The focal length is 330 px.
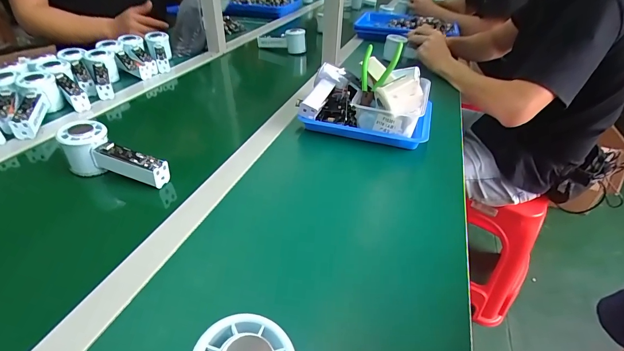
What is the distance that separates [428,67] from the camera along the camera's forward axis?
2.527 feet

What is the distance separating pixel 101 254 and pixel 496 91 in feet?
2.80

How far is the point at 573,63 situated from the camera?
59.6 centimetres

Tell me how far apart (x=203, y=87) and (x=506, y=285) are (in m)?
1.11

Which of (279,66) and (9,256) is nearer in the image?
(9,256)

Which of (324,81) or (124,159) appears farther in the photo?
(324,81)

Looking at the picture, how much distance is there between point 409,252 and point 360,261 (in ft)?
0.32

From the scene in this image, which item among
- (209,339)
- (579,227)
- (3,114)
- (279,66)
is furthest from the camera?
(579,227)

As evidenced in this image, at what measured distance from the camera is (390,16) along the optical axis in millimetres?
1235

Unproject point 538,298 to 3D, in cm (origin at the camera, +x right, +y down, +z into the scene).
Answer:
(87.3, 47.5, 125.9)

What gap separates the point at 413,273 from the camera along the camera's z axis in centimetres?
63.7

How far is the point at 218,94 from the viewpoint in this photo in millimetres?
970

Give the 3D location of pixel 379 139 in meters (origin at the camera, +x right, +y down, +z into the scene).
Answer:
(0.109, -0.058, 0.521)

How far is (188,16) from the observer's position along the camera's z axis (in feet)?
2.64

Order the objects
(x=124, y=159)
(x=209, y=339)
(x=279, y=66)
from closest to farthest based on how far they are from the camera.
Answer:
(x=209, y=339) < (x=124, y=159) < (x=279, y=66)

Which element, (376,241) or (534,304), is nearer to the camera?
(376,241)

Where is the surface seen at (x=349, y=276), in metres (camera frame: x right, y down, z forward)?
(0.074, 0.198, 0.639)

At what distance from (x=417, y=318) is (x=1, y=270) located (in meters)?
0.77

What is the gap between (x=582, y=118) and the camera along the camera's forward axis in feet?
2.37

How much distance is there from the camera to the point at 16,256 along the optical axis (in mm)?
592

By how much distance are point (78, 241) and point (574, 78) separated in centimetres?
98.9

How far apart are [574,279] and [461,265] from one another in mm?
1060

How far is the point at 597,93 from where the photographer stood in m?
0.68
